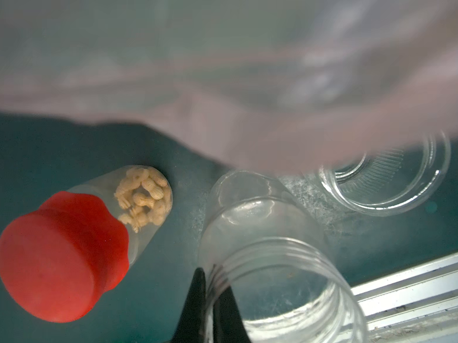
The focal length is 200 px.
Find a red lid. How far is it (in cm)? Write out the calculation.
Location: (63, 247)
Edge pixels: (26, 214), (99, 296)
Size in pixels = √((99 - 26)² + (296 - 214)²) = 110 px
Physical size ≈ 5.8 cm
Distance = focal length × physical size / size in pixels = 200 × 5.8 / 110 = 10.5 cm
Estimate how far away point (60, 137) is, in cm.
23.5
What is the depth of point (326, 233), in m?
0.220
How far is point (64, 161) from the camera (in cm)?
24.1
